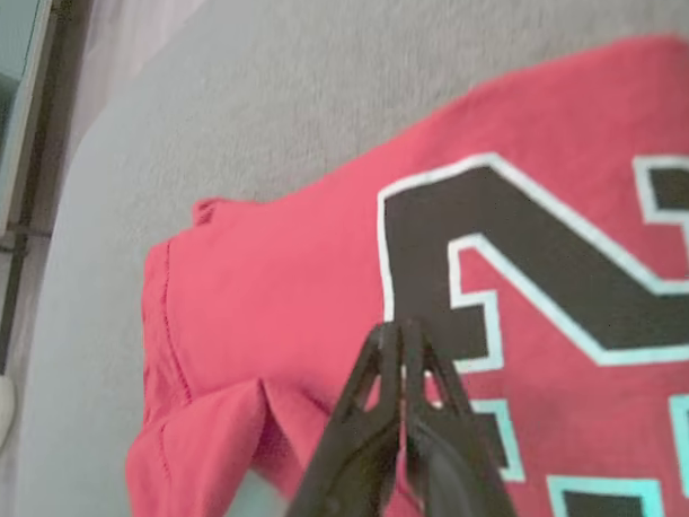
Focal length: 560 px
Depth reading at the spot at column 55, row 35? Answer: 96.2 in
Depth reading at the spot at column 604, row 312? Answer: 3.5 in
Depth reading at the spot at column 111, row 25? Answer: 79.4 in
